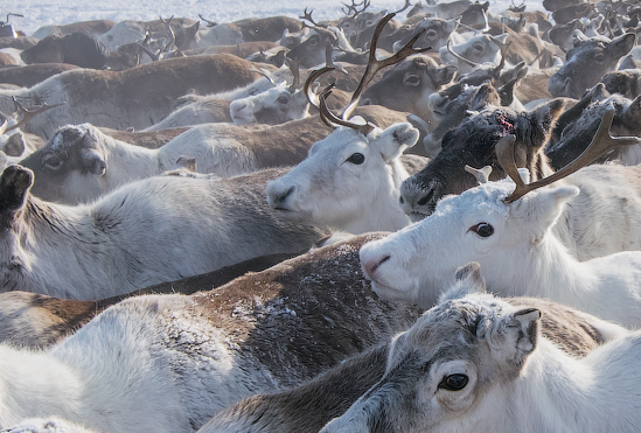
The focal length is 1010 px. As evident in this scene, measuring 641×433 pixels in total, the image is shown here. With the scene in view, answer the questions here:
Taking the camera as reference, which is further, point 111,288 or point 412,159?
point 412,159

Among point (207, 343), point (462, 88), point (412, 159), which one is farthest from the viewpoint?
point (462, 88)

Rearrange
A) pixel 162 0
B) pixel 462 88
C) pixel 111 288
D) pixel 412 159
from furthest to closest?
pixel 162 0, pixel 462 88, pixel 412 159, pixel 111 288

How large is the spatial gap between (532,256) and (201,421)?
1.62m

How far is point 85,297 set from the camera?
560 cm

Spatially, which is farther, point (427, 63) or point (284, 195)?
point (427, 63)

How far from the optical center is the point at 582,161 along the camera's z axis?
446 centimetres

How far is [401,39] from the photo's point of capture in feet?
55.3

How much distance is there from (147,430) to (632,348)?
171cm

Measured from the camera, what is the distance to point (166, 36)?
2155 centimetres

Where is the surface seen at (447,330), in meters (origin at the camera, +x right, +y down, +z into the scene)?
(0.38, 0.35, 3.05)

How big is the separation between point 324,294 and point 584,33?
1450 cm

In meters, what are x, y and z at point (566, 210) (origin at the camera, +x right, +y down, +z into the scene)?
(1.31, -0.03, 5.49)

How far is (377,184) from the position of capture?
20.4ft

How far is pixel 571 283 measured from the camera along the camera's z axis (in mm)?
4482

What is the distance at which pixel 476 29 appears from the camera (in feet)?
61.2

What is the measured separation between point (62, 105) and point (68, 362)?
8.66m

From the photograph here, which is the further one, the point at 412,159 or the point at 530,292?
the point at 412,159

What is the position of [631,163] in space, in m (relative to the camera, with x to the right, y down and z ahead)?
(1.99, -0.33, 6.68)

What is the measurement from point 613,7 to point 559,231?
62.8 feet

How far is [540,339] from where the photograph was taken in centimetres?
319

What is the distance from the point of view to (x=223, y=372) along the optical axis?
3850 mm

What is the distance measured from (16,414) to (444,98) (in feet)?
20.8
